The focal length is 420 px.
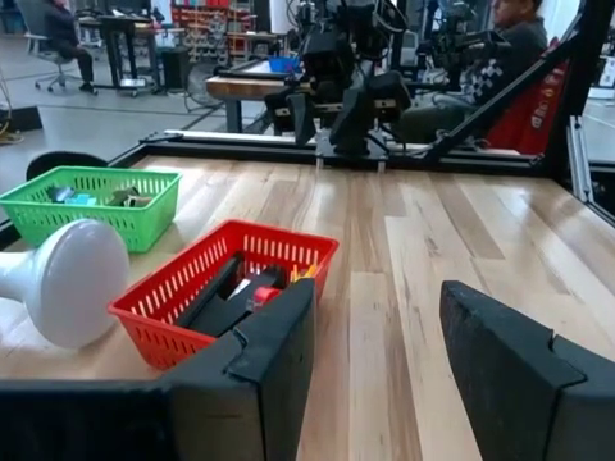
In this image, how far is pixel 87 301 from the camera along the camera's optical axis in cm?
31.4

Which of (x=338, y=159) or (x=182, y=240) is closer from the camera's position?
(x=182, y=240)

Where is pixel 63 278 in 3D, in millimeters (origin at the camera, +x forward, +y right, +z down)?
(294, -165, 33)

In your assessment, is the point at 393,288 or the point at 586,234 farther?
the point at 586,234

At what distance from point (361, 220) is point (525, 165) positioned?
0.391 metres

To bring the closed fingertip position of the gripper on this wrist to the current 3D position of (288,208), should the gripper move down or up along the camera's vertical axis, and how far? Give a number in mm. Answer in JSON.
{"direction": "up", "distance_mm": 49}

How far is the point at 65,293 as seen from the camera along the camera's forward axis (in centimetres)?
29.7

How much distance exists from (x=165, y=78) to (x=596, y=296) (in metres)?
3.962

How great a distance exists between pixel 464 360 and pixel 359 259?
32.9cm

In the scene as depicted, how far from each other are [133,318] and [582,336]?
13.44 inches

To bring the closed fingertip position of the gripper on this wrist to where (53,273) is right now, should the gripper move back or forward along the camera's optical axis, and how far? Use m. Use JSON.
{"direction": "forward", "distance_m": 0.179}

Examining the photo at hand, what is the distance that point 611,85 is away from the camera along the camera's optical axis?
323.5cm

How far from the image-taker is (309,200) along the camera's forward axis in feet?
1.850

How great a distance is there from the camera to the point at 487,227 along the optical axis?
498mm

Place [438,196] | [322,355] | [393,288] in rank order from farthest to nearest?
[438,196], [393,288], [322,355]

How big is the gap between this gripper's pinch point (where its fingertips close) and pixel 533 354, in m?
0.047

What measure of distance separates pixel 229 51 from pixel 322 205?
10.924 feet

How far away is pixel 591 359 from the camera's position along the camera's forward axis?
2.42 inches

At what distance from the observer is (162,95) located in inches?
148.81

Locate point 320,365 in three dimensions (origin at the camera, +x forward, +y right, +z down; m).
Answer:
(0.292, 0.010, 0.095)

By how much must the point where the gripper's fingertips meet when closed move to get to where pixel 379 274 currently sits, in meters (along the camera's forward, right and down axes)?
(0.283, 0.050, 0.022)

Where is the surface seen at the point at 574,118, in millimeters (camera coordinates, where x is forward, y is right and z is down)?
(647, 442, -186)

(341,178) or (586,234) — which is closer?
(586,234)

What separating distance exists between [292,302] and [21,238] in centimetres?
49.5

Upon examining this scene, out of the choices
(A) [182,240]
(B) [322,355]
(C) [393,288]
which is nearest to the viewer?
(B) [322,355]

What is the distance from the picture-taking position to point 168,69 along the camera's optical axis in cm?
369.6

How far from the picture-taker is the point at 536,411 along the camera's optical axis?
6.1 cm
